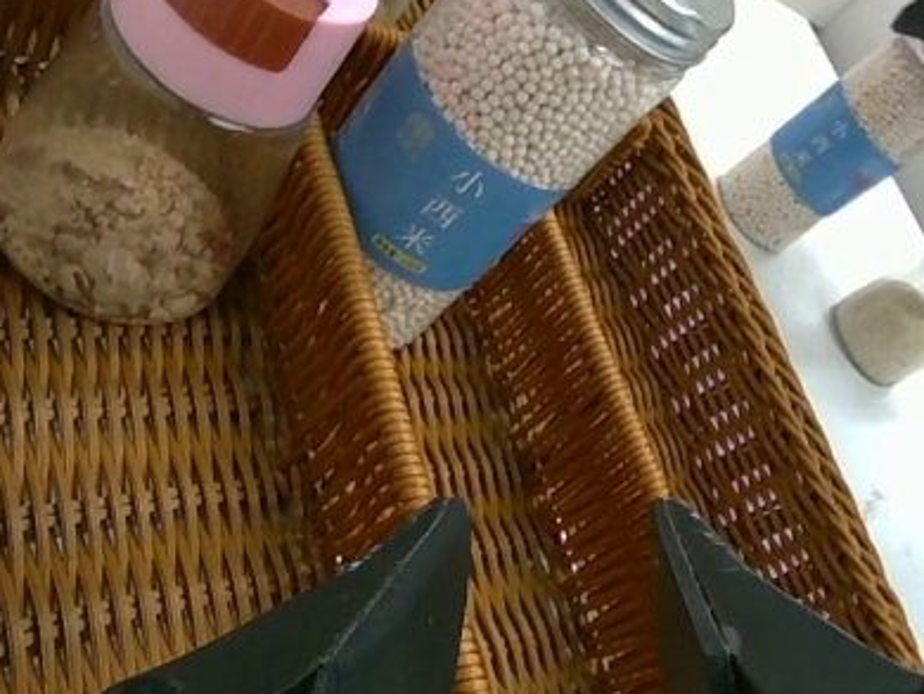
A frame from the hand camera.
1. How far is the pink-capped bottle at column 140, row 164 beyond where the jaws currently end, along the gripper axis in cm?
approx. 9.5 cm
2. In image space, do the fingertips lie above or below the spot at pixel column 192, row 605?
above
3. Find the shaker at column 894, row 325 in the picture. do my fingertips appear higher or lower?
lower
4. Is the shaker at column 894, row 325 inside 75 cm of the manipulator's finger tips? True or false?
true
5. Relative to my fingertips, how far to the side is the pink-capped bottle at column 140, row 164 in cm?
left: 9.7 cm
